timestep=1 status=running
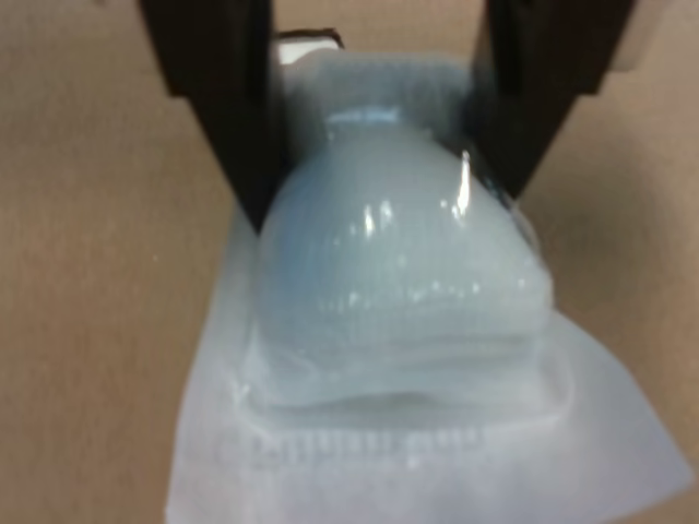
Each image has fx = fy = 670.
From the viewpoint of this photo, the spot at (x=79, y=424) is 0.10 m away.
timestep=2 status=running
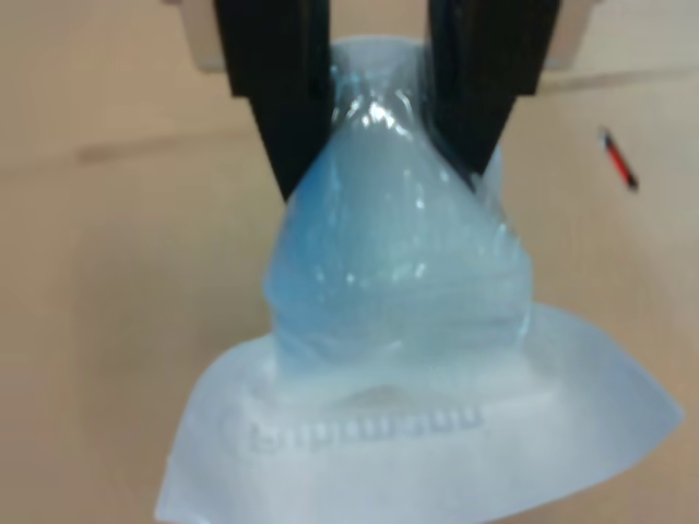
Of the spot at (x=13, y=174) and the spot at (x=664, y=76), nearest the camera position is the spot at (x=13, y=174).
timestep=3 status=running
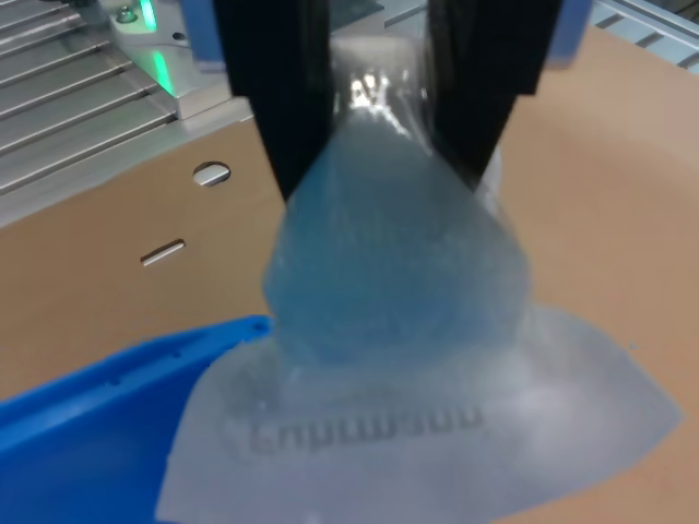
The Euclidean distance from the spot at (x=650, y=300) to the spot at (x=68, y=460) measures 0.31 m.
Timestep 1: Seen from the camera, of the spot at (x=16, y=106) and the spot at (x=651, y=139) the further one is the spot at (x=651, y=139).
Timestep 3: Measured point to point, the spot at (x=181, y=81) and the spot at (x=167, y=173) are 0.08 m apart.
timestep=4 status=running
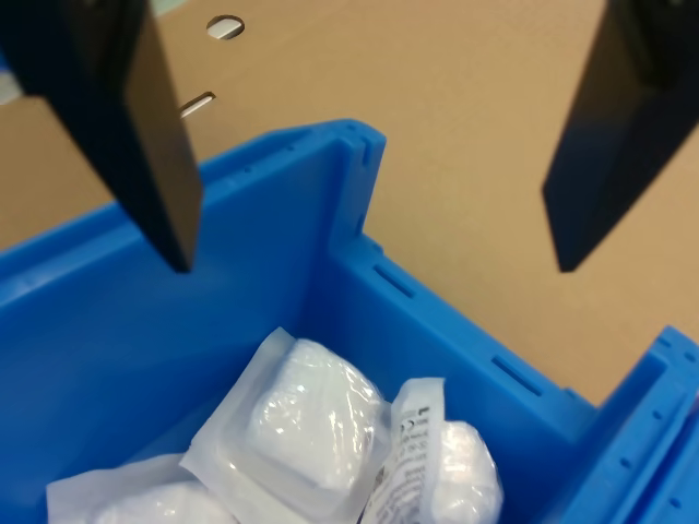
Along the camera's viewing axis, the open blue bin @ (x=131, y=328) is 0.21 m out.
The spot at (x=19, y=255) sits 0.18 m from the camera.
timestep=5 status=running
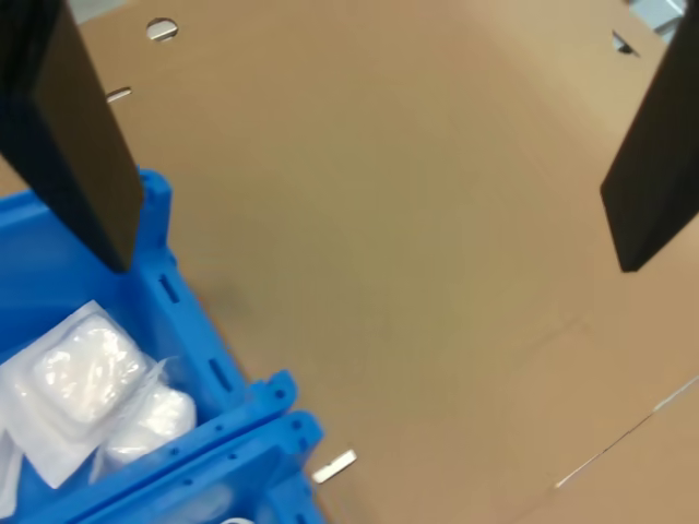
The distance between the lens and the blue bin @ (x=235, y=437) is 0.28 m.
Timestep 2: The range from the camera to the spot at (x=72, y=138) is 0.23 m.
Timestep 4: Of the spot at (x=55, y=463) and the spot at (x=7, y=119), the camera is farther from the spot at (x=7, y=119).
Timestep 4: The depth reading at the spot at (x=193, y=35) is 0.44 m.
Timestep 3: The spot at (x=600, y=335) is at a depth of 0.36 m.
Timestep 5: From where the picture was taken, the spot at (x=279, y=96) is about 0.51 m away.
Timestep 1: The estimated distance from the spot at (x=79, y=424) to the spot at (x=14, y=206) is 0.04 m.
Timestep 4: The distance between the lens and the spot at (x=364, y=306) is 0.26 m.
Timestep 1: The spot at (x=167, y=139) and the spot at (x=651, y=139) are 0.10 m apart.
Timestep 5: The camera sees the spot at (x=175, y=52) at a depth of 0.52 m.
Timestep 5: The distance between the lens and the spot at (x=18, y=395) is 0.34 m.
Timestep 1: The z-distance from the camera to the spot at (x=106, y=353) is 0.11 m.
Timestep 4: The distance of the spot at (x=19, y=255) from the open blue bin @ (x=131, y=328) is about 0.05 m.
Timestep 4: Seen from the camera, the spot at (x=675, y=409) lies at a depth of 0.18 m.
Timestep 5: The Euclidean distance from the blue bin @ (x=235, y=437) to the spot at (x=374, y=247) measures 0.20 m.
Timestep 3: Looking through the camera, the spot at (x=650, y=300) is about 0.38 m away.
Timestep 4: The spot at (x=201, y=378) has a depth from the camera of 0.26 m.
